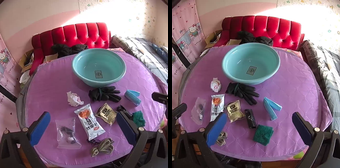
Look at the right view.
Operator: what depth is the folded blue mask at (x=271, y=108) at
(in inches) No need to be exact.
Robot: 11 in
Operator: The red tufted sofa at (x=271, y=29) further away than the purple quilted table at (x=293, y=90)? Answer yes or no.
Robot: yes
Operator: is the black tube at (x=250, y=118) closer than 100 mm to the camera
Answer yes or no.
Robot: no
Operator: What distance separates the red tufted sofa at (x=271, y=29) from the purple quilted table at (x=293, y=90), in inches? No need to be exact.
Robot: 40 in
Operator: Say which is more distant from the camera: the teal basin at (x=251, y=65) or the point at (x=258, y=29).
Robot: the point at (x=258, y=29)
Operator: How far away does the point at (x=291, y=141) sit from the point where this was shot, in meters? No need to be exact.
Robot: 0.24 m
